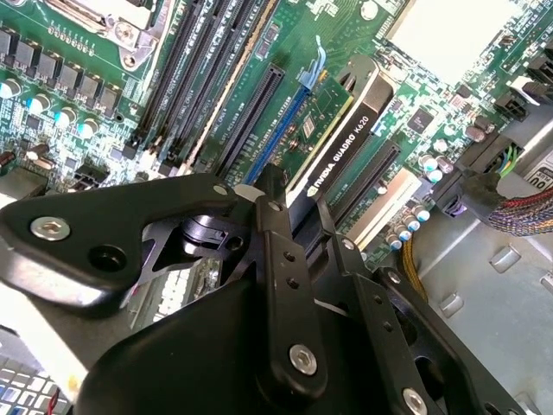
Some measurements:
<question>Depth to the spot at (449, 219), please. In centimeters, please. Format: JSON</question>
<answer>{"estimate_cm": 22.0}</answer>
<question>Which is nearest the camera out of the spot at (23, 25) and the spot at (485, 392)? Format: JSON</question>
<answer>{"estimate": "spot at (485, 392)"}</answer>
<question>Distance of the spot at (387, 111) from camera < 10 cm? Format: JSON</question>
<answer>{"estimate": false}</answer>
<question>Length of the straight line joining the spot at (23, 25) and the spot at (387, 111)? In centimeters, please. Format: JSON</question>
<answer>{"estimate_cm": 19.2}</answer>
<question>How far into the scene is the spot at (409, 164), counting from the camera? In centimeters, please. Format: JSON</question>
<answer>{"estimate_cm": 21.0}</answer>
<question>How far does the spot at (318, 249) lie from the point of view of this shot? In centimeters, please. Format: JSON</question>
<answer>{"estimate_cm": 12.8}</answer>
